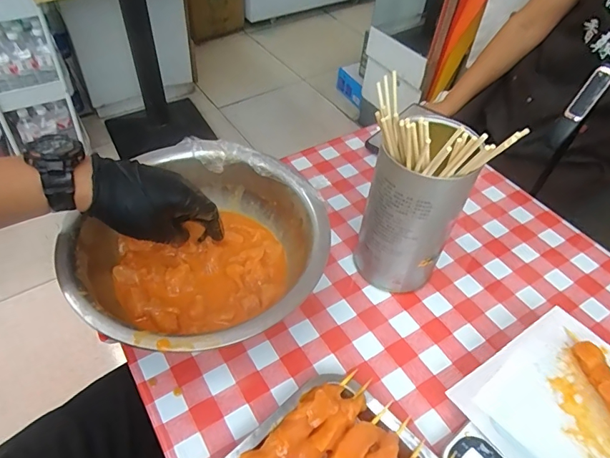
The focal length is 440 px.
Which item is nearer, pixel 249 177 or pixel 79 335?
pixel 249 177

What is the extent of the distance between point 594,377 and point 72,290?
0.485 metres

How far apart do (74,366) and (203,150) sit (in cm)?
105.8

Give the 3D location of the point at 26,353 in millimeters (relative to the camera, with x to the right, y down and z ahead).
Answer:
(-861, 383, 1288)

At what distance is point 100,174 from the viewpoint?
397 millimetres

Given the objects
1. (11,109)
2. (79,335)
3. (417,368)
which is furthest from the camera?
(11,109)

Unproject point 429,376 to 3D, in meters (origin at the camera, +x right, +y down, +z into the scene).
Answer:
(0.128, 0.153, 0.465)

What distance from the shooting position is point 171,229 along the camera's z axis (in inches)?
18.16

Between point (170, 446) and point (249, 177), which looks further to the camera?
point (249, 177)

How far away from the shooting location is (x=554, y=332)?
1.503 feet

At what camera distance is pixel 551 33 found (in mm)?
971

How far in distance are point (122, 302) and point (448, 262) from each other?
389mm

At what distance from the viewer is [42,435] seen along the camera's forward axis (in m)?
0.542

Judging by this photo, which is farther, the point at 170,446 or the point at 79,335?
the point at 79,335

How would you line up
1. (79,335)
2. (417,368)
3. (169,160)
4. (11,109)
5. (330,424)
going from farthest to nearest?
(11,109) → (79,335) → (169,160) → (417,368) → (330,424)

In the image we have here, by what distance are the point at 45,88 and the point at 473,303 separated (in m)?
1.748

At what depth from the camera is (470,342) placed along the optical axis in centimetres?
49.3

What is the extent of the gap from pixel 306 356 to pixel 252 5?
7.431 feet

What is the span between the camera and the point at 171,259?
1.625ft

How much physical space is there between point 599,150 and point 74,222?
0.995m

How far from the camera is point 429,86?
1.469 metres

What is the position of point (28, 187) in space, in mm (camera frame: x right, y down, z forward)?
(-249, -38, 377)

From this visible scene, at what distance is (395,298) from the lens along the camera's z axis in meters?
0.521
